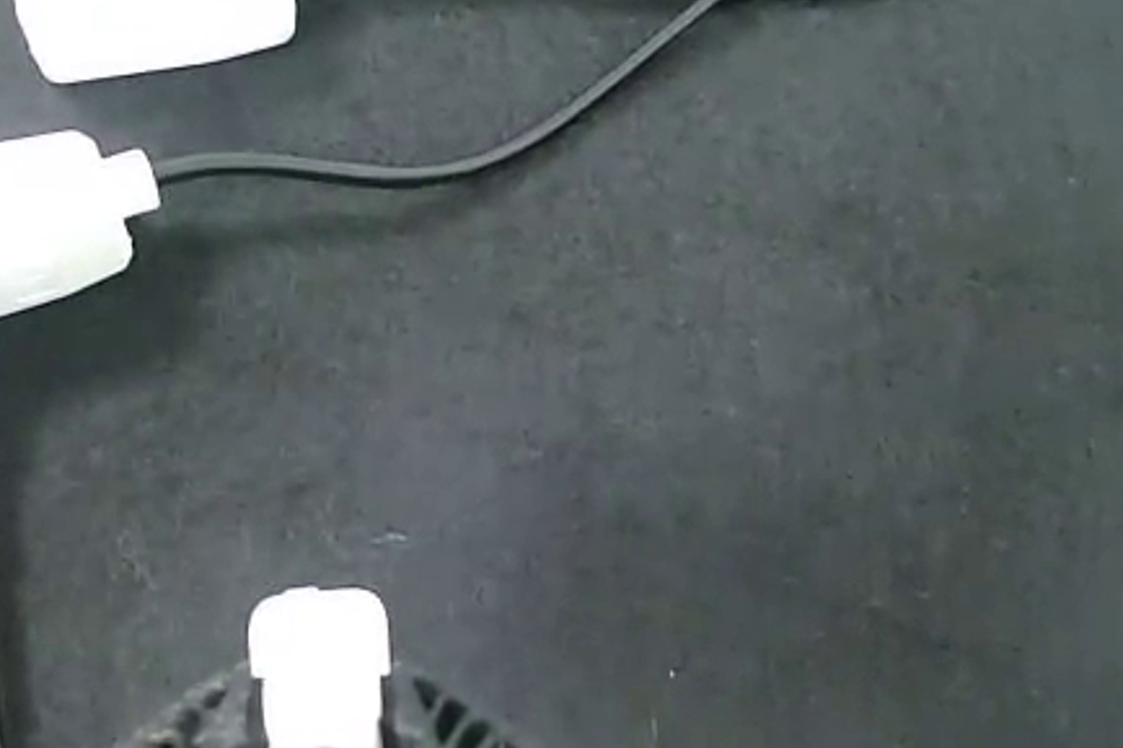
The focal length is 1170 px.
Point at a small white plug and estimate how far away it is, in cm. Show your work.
Position in the image: (314, 663)
Edges: (262, 705), (381, 705)
Size in the image = 381 - 262 = 119 px
Actual size ≈ 1.3 cm
Depth = focal length * actual size / size in the image = 1170 * 1.3 / 119 = 12.8 cm
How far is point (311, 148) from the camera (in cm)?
22.1
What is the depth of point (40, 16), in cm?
20.6
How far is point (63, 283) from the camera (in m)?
0.20
